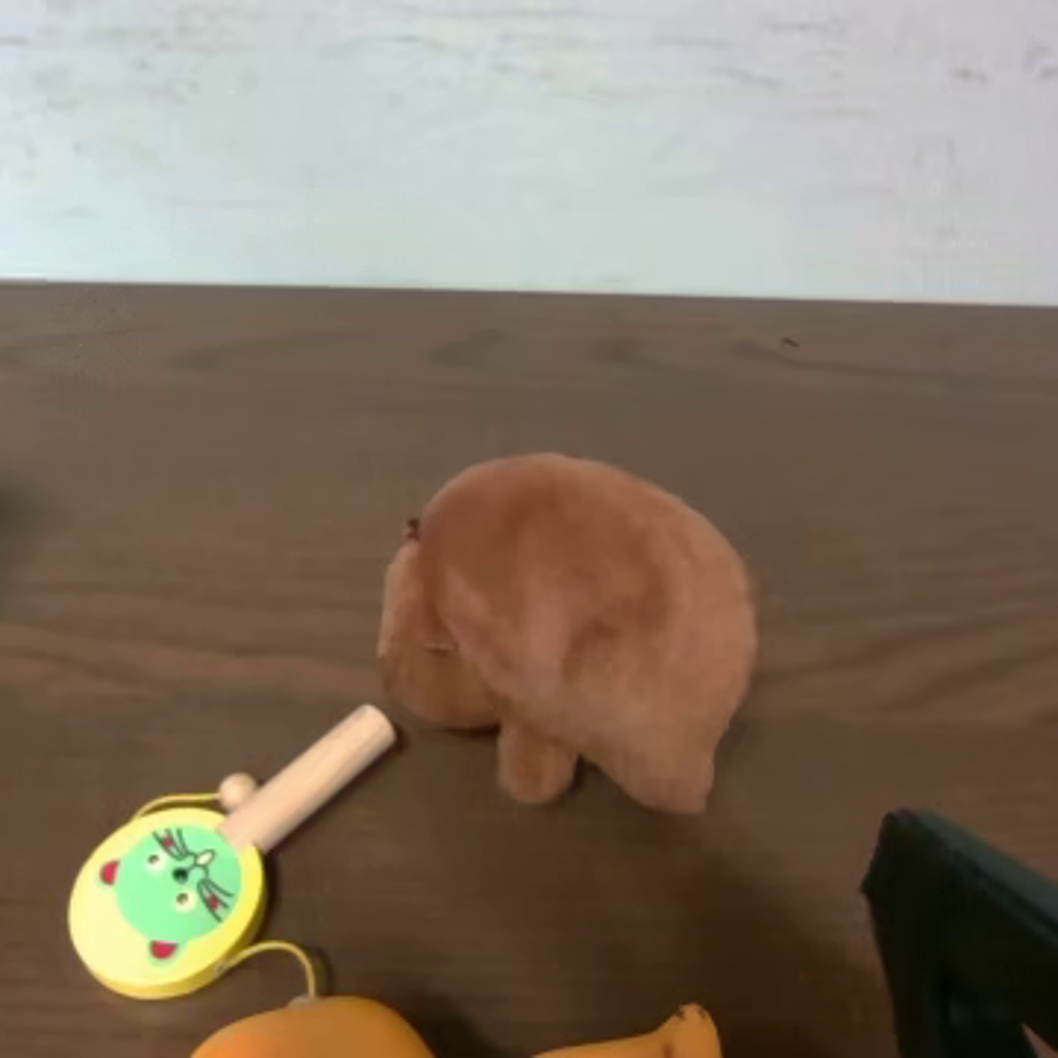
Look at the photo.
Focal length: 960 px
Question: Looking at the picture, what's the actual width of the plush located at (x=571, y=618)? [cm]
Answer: Around 10.6cm

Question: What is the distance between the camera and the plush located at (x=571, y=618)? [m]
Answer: Around 0.246m

